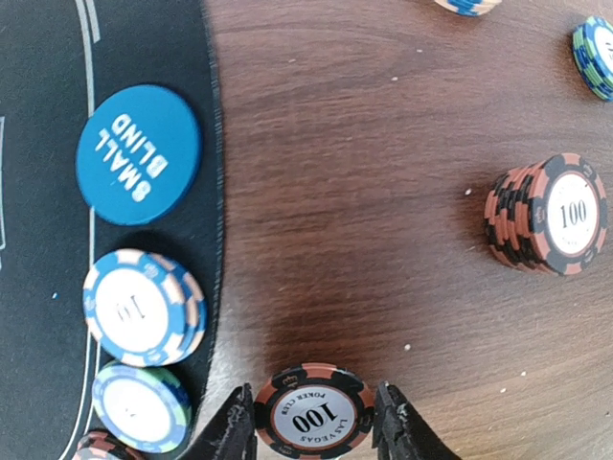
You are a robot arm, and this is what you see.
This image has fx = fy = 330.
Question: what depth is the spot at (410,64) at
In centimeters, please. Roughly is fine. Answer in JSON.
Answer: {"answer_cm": 10}

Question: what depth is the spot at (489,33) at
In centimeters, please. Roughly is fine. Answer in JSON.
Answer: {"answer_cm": 10}

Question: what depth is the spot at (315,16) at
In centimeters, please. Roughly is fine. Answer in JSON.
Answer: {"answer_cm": 10}

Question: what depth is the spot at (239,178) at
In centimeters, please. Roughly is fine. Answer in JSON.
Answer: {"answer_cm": 10}

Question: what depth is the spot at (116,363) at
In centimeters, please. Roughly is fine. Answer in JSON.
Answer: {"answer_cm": 9}

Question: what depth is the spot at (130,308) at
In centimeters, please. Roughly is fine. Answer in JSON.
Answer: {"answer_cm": 9}

